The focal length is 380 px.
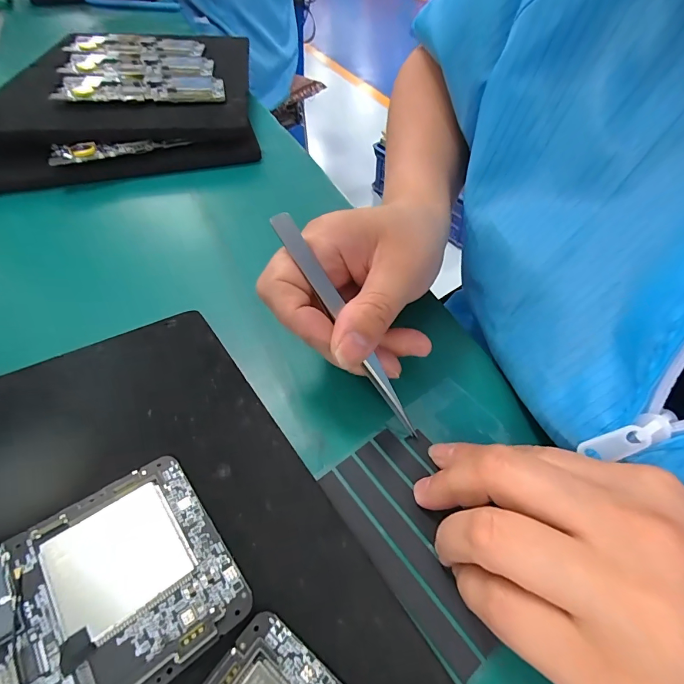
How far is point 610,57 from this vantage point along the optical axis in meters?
0.160

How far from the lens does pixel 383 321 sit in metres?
0.172

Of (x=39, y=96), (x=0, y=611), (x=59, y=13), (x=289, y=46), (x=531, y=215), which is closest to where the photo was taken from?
(x=0, y=611)

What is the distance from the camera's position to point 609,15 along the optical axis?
0.154 m

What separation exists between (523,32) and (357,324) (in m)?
0.151

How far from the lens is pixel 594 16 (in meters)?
0.156

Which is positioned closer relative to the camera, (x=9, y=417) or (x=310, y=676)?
(x=310, y=676)

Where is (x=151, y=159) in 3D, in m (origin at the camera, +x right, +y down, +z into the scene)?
(-0.171, -0.163, 0.346)

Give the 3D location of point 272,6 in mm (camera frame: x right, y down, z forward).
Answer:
(-163, -790, 907)

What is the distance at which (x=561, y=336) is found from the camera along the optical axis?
0.595 feet

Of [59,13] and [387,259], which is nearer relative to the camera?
[387,259]

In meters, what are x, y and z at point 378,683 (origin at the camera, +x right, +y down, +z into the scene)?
(0.012, 0.114, 0.128)

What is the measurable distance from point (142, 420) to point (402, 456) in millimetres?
127

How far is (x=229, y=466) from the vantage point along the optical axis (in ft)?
0.567

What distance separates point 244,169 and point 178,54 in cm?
21.5

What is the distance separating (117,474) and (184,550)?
4.5 cm

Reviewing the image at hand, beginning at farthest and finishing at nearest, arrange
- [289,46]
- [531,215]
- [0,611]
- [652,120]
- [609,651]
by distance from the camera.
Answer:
[289,46] → [531,215] → [652,120] → [0,611] → [609,651]

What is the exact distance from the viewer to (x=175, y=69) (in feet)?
1.385

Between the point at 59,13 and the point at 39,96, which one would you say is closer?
the point at 39,96

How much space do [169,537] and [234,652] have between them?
0.150 ft

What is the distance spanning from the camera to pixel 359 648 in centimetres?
13.4

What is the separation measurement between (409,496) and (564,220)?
5.99 inches

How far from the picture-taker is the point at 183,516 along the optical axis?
15.4cm
